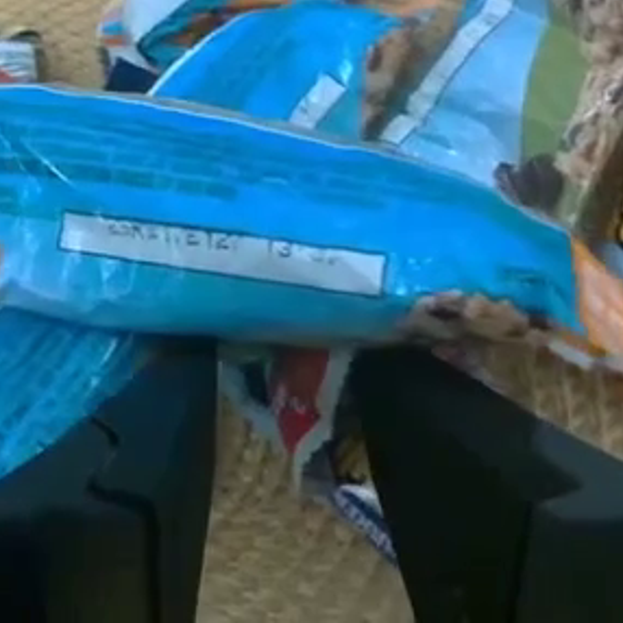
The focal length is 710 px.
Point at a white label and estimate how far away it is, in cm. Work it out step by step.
Pixel: (170, 245)
Edges: (61, 230), (382, 276)
Size in the image = √((382 - 61)² + (276 - 230)²) = 324 px
True size ≈ 4.3 cm
Depth = focal length · true size / size in the image = 710 · 4.3 / 324 = 9.4 cm
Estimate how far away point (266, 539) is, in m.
0.136
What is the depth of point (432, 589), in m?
0.080
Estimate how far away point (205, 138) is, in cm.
9.9
